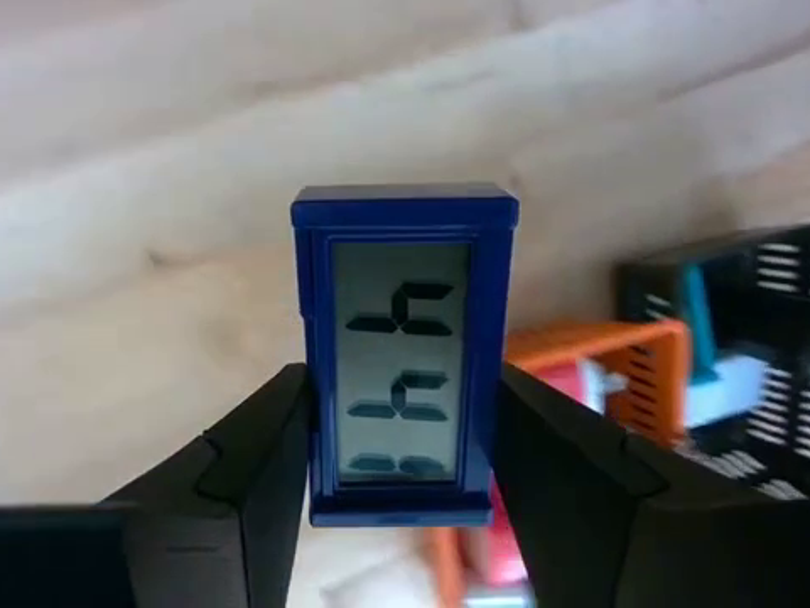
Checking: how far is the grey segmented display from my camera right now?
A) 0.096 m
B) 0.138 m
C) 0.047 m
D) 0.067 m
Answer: A
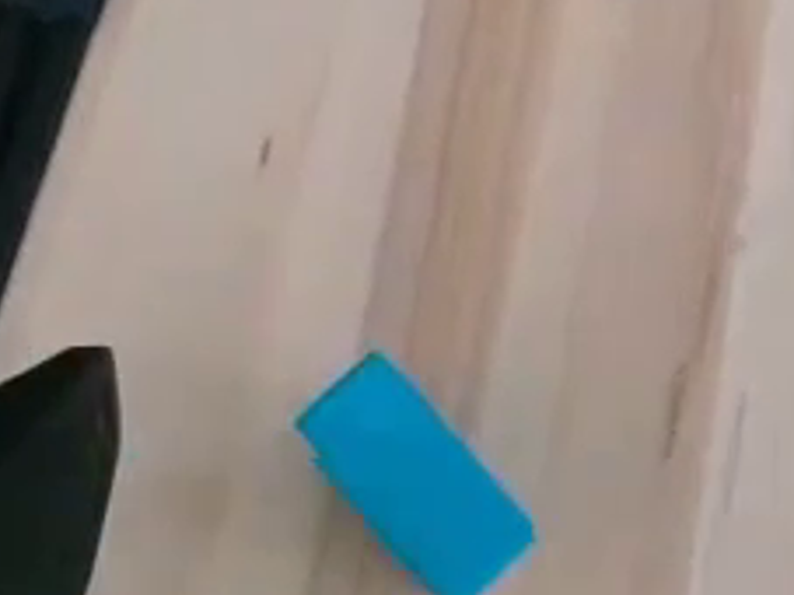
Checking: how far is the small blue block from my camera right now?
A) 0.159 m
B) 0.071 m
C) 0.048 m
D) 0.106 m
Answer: A
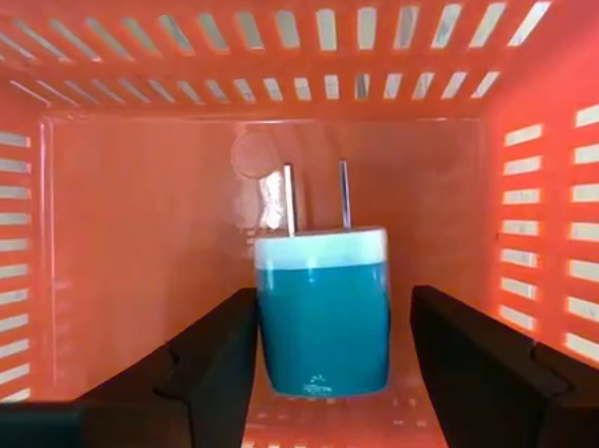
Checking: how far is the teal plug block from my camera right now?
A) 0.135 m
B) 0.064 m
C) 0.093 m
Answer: C
